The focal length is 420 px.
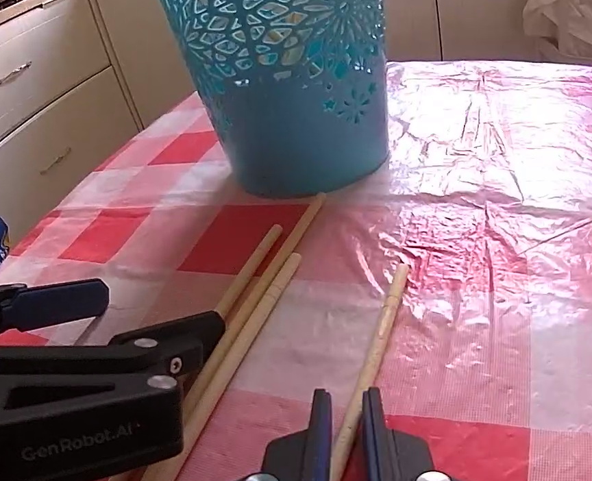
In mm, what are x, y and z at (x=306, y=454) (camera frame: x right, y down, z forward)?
(1, 47, 85)

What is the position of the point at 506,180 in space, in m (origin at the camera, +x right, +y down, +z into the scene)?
(0.110, -0.035, 0.203)

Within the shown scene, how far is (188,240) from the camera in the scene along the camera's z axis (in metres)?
0.229

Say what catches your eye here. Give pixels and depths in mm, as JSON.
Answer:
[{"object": "red-and-white checked plastic cloth", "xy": [584, 268], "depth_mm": 144}]

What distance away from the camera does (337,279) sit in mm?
177

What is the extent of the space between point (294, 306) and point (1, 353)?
11.4 centimetres

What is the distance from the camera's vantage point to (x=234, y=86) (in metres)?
0.197

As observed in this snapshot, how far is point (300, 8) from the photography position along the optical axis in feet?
0.549

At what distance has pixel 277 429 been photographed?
12.6 cm

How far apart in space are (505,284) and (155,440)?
13.5cm

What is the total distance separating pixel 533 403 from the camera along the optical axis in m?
0.107

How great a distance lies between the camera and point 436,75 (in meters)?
0.352

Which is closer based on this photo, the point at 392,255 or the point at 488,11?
the point at 392,255

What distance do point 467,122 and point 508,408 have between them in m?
0.213

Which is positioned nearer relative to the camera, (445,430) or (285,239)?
(445,430)

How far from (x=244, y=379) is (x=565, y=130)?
0.822ft

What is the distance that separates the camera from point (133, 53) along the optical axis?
4.362 ft

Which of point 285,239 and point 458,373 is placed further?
point 285,239
